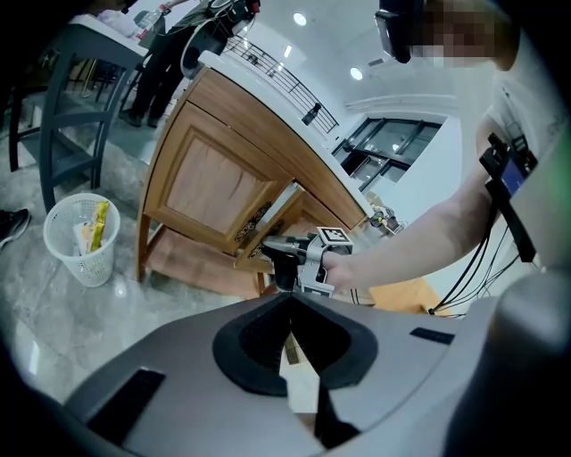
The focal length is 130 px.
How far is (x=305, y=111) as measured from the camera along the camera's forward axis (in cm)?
436.6

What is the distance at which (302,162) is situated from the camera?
0.922ft

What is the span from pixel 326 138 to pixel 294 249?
6.233 metres

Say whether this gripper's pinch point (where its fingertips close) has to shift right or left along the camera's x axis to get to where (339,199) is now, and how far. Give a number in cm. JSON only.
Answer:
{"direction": "right", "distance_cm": 13.8}

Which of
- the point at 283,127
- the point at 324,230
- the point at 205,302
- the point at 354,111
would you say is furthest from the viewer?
the point at 354,111

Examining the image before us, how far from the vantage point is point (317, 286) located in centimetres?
22.5

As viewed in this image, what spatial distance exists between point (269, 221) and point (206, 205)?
15.5 centimetres

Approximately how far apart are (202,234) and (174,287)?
432 millimetres

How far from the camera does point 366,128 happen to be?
4047 millimetres

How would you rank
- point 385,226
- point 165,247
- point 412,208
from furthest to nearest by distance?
point 412,208, point 385,226, point 165,247

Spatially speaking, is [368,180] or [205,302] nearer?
[205,302]

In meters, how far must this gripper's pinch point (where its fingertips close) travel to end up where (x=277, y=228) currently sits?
0.231

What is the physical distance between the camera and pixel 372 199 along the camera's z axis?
2232 millimetres

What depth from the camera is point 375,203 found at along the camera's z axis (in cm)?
219.8

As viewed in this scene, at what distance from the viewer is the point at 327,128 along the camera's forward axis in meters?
4.829

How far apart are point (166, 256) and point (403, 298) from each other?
8.440ft

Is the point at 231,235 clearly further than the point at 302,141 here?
Yes

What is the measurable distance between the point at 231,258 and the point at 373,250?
688mm

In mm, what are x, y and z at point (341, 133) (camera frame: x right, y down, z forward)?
(2124, -3726, 4474)

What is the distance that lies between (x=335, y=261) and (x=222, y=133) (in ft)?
1.062

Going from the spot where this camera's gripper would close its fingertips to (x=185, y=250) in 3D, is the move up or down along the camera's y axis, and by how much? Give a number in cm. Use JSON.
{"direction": "down", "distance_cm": 5.0}

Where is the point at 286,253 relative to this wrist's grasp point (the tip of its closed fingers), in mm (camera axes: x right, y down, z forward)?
(-9, 2, 174)

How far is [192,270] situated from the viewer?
49.8cm

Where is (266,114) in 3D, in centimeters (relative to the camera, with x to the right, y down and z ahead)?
(-3.9, -21.3, 20.9)

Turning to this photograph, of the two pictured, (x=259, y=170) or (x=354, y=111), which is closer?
(x=259, y=170)

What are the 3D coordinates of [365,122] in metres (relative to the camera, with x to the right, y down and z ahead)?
(3.111, -4.204, 4.129)

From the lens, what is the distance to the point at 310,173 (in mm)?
300
